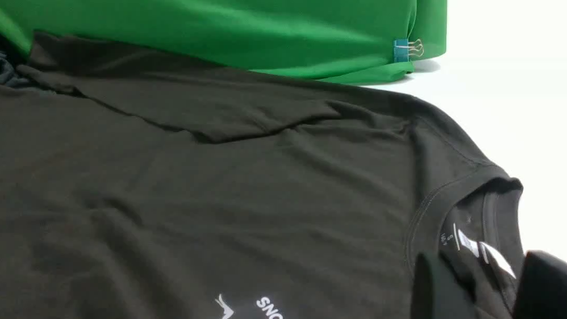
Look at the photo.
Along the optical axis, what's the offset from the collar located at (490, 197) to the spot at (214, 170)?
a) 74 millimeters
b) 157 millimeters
a
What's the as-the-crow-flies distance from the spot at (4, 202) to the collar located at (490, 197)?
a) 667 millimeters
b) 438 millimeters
b
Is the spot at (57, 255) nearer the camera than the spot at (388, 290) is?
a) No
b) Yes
a
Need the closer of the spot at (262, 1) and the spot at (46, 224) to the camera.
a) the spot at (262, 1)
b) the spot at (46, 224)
b
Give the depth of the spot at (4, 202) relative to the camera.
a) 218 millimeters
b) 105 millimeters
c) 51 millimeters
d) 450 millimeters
d
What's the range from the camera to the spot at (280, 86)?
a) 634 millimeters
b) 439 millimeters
a
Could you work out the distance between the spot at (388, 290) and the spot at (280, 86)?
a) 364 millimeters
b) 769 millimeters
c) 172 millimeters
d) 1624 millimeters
a
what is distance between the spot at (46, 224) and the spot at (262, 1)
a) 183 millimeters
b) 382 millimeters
b
